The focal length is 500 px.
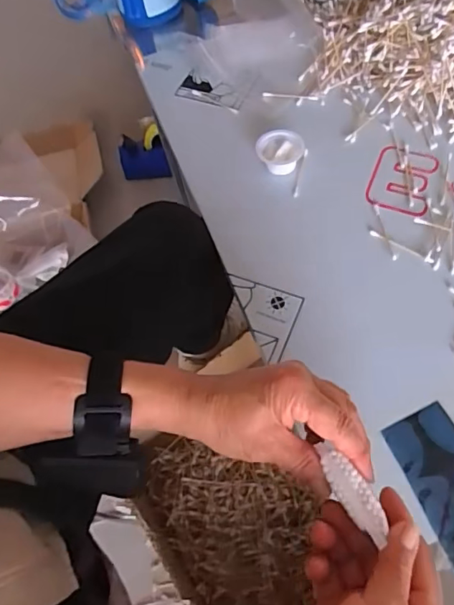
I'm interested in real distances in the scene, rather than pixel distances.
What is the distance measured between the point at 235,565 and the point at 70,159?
3.218ft

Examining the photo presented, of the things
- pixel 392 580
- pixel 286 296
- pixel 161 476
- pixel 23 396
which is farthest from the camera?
pixel 161 476

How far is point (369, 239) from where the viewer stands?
1.699 ft

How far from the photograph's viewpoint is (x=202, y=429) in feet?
1.140

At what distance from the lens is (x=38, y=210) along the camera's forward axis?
1082 mm

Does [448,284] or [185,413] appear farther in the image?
[448,284]

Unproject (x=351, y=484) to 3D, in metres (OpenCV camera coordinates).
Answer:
(0.082, 0.114, 0.329)

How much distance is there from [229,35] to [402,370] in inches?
20.17

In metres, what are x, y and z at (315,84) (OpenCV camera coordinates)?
(0.120, -0.290, 0.623)

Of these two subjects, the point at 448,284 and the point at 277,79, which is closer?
the point at 448,284

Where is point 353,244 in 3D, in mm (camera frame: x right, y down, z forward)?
(139, -66, 522)

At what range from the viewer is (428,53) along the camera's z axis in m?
0.550

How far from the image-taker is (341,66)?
619 millimetres

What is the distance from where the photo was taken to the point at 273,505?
2.591ft

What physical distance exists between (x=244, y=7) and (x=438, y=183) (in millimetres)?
394

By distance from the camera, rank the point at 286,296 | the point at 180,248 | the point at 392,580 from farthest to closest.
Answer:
the point at 180,248 → the point at 286,296 → the point at 392,580

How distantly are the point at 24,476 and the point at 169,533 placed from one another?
48.2cm

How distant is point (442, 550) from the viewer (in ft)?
1.275

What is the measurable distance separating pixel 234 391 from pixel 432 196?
1.119 feet

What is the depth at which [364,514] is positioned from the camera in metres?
0.322

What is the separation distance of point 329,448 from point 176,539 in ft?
1.747

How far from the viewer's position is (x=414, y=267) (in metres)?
0.495

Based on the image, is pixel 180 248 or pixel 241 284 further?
pixel 180 248
